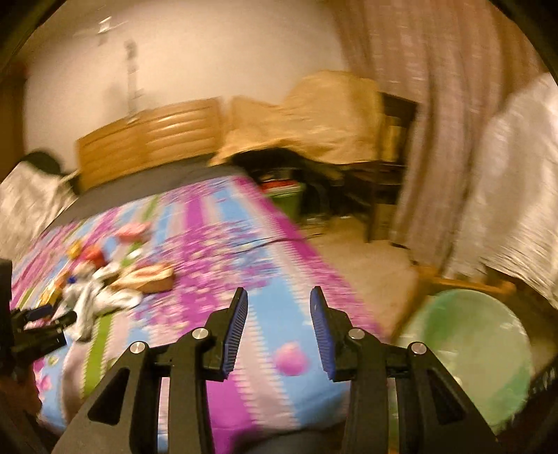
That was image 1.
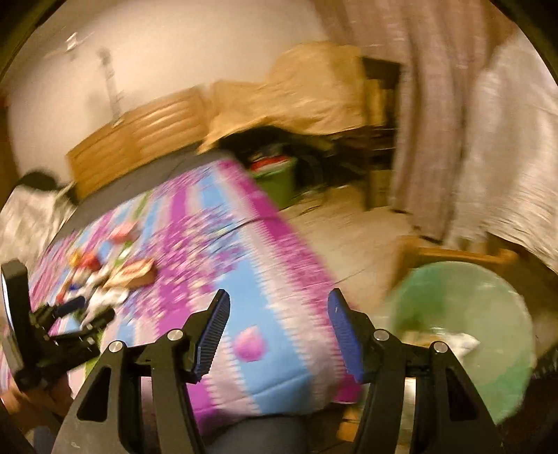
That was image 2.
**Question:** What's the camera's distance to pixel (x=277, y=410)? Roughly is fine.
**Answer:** Around 0.2m

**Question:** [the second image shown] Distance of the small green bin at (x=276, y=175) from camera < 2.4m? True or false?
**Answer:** True

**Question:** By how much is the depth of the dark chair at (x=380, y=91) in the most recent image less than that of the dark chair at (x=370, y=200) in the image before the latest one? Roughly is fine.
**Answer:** 0.4m

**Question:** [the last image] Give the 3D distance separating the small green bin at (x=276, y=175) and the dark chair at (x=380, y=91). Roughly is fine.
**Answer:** Around 0.8m

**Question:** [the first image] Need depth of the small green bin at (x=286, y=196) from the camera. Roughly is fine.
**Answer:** Around 1.4m

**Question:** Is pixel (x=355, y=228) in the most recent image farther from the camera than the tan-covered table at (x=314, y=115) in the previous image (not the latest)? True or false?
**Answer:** False

